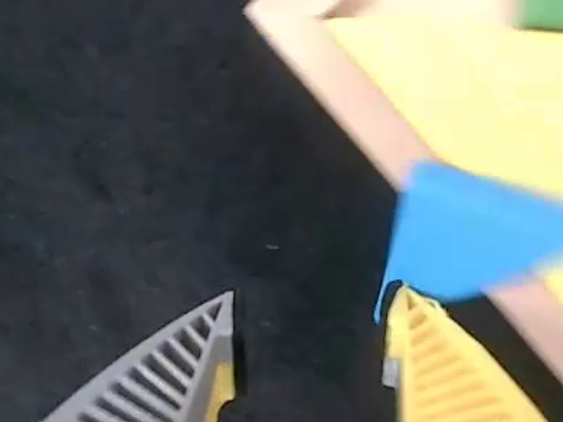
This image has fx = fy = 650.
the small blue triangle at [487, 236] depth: 127 mm
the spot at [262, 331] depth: 138 mm
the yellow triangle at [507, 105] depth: 124 mm
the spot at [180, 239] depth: 135 mm
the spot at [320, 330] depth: 137 mm
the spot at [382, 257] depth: 133 mm
